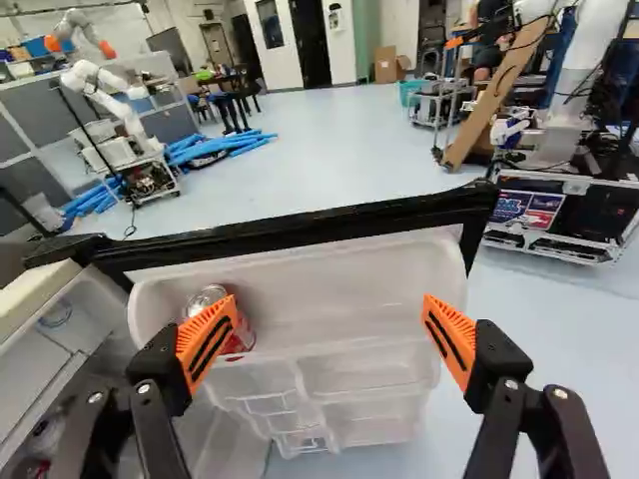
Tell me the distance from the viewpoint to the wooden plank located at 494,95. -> 1.58 m
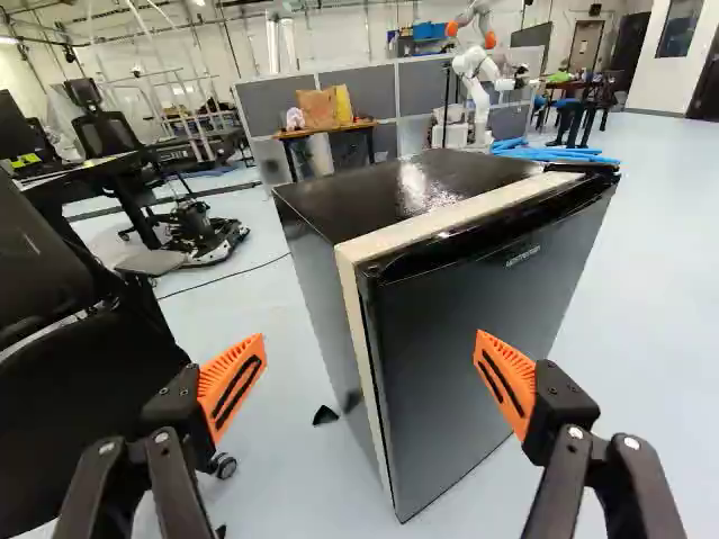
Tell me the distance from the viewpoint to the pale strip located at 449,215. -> 0.33 m
